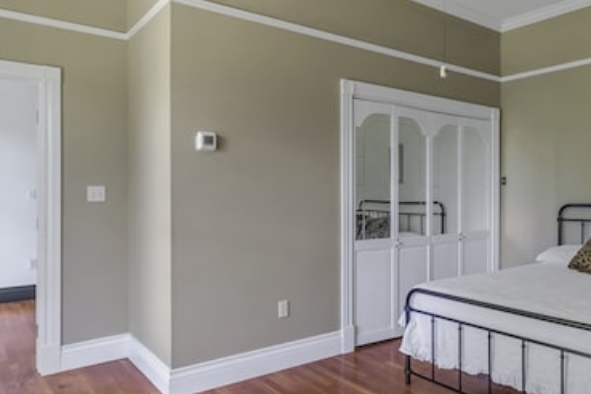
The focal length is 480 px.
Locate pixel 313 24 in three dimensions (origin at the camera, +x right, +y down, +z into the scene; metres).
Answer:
(0.15, -1.30, 3.74)

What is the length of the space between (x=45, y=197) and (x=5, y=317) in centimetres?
245

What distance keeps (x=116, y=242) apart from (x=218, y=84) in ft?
4.97

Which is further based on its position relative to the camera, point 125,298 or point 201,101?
point 125,298

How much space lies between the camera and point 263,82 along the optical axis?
138 inches

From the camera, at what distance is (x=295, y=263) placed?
3.63m

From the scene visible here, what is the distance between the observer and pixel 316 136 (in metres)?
3.72

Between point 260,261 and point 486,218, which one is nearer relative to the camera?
point 260,261

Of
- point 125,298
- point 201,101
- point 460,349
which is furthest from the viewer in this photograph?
point 125,298

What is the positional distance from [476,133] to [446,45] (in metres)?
0.93

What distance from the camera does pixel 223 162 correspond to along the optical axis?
3.36m

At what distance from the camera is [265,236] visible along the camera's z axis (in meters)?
3.51

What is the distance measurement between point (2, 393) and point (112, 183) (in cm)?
155

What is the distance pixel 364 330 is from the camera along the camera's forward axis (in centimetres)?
399

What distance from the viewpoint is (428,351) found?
9.68ft

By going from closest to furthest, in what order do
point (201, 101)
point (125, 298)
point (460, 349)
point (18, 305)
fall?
1. point (460, 349)
2. point (201, 101)
3. point (125, 298)
4. point (18, 305)

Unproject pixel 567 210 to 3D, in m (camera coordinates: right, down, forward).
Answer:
(2.60, 0.13, 4.29)

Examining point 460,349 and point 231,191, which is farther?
point 231,191

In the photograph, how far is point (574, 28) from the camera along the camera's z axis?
14.0 feet

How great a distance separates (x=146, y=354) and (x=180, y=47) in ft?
6.93

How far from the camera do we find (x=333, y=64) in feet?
12.5

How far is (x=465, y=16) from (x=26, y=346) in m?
4.94

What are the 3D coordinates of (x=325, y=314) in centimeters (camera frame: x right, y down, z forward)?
(25, 92, 377)
